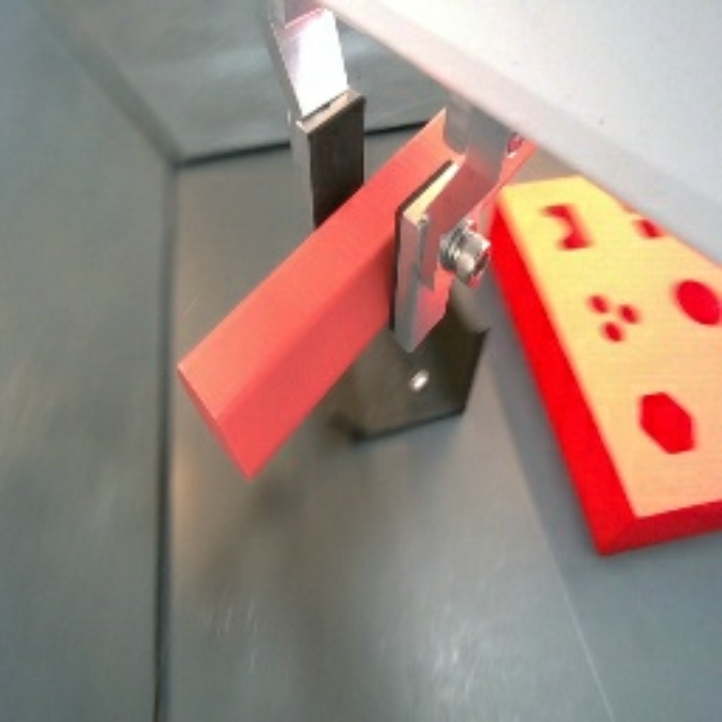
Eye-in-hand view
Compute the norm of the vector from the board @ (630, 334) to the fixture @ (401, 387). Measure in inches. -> around 6.4 inches
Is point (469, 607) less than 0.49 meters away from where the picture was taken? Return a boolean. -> true
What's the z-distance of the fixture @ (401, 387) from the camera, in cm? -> around 33.7 centimeters
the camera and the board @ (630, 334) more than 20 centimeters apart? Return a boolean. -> true
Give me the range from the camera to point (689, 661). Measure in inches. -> around 10.1 inches
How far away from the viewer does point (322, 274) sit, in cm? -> around 11.8 centimeters
